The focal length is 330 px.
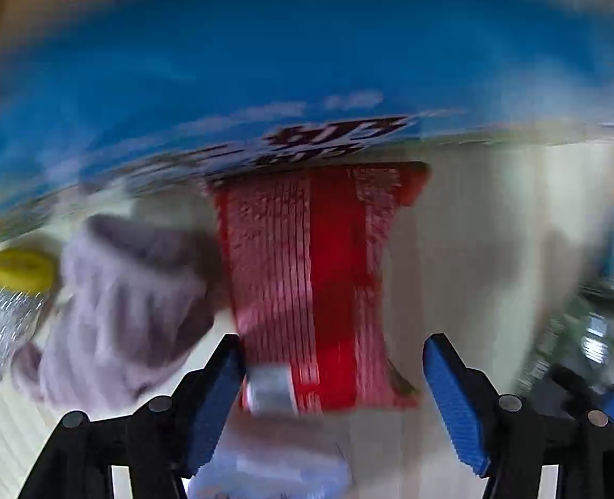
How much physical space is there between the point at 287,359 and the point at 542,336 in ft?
0.425

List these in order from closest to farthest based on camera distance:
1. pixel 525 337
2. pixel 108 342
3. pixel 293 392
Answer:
pixel 108 342
pixel 293 392
pixel 525 337

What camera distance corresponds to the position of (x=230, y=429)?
13.1 centimetres

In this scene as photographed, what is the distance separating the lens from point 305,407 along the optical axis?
0.110 m

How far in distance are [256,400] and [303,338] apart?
33 millimetres

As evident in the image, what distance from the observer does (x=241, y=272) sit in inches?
4.19

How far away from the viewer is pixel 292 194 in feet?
0.336

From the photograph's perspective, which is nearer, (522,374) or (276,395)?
(276,395)

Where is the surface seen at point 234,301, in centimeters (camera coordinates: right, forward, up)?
(-2.5, 10.7, -1.8)

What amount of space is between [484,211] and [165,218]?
128 mm

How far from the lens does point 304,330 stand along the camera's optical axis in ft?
0.343

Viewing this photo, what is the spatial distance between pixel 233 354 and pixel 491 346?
11.3 cm

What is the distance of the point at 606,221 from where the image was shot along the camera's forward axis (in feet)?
0.409

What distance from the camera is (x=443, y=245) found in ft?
0.400

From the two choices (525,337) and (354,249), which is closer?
(354,249)

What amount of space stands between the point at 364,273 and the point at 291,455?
9.8 centimetres

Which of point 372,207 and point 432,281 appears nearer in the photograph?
point 372,207

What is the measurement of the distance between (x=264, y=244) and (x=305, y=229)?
0.014 meters

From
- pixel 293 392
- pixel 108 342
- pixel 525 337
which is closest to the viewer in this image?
pixel 108 342

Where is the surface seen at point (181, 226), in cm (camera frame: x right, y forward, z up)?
(-4.8, 11.7, 0.9)

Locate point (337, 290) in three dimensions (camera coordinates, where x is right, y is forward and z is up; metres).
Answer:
(0.010, 0.104, -0.013)

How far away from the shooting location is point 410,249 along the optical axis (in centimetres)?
12.2

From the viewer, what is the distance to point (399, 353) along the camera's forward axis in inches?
5.03
